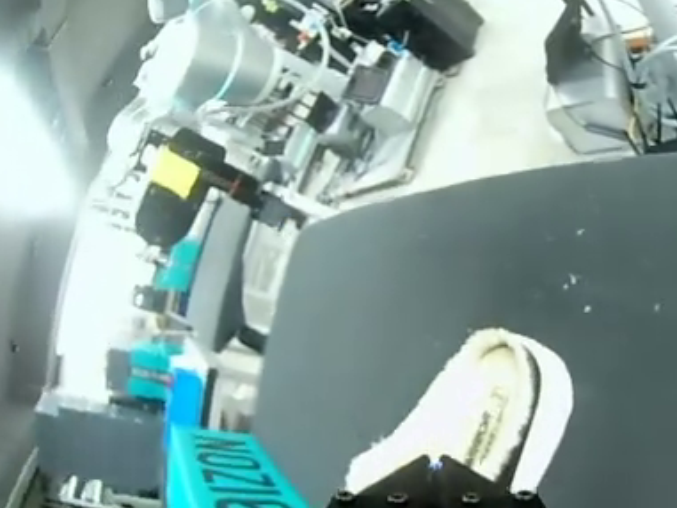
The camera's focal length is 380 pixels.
(1) Find the depth of the surface at (x=669, y=199).
Solution: Depth: 17.4 cm.
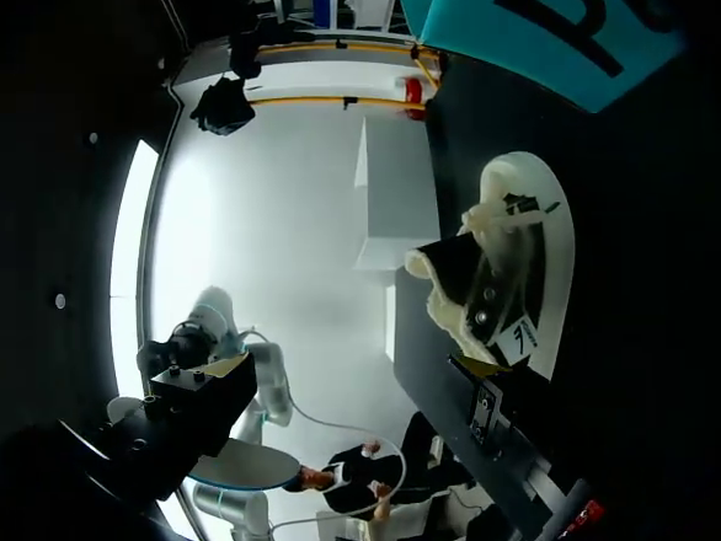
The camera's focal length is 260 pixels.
(2) Find the depth of the surface at (x=406, y=133).
Solution: Depth: 50.9 cm.
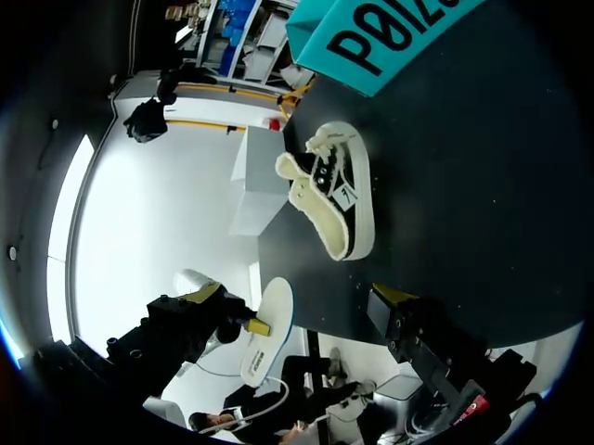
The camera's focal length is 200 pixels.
(3) Find the depth of the surface at (x=368, y=173).
Solution: Depth: 30.1 cm.
